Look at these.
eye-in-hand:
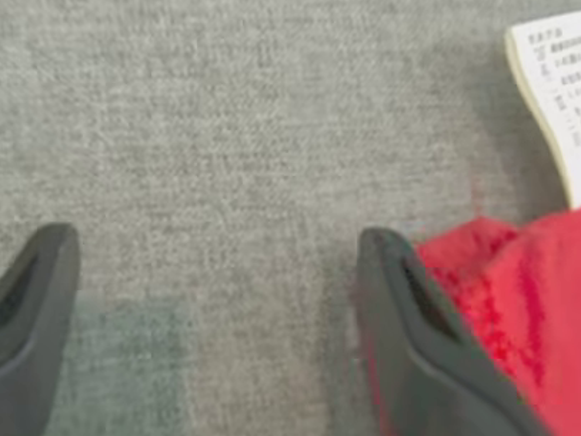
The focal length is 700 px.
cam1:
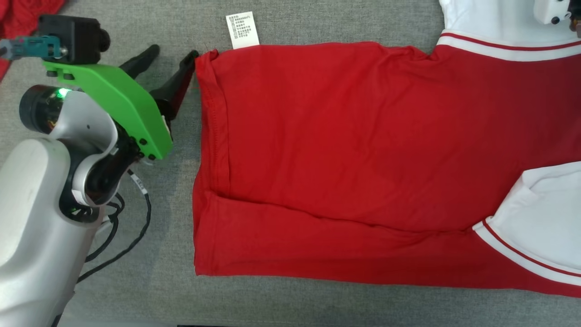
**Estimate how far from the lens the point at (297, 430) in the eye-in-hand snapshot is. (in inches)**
4.3 inches

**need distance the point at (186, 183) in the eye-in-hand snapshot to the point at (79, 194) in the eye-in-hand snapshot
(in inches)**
0.7 inches

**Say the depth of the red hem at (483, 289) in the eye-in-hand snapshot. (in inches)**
4.6 inches

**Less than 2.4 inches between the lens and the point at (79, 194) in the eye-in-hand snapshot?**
no

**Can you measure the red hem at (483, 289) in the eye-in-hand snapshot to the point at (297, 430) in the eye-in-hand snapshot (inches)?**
1.5 inches

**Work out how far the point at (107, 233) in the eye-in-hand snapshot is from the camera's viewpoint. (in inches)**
4.1 inches

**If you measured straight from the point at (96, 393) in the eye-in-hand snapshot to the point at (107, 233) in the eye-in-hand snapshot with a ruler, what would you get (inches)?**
1.0 inches

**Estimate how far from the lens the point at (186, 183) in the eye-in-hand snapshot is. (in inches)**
4.4 inches

